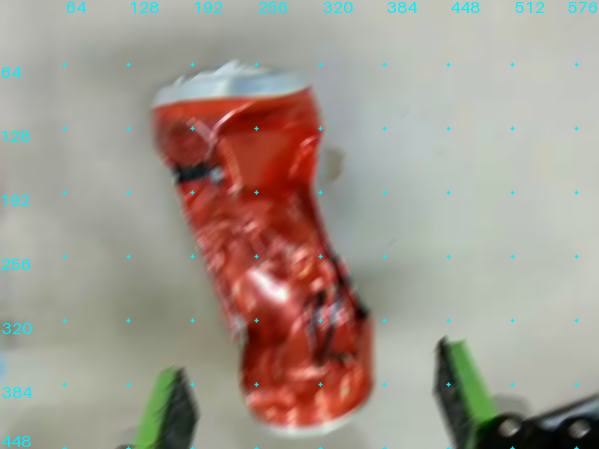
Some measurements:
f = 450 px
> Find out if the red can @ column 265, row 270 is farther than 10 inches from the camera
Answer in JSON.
{"estimate": false}
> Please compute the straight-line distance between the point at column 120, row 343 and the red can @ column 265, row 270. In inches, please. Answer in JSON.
{"estimate_in": 3.5}
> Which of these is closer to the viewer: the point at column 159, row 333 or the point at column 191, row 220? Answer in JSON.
{"estimate": "point at column 191, row 220"}
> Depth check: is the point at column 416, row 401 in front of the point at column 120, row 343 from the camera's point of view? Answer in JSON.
{"estimate": false}
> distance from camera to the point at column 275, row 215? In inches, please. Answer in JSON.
{"estimate_in": 5.6}
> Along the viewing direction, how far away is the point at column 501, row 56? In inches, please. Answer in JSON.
{"estimate_in": 7.1}
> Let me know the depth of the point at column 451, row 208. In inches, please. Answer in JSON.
{"estimate_in": 7.6}
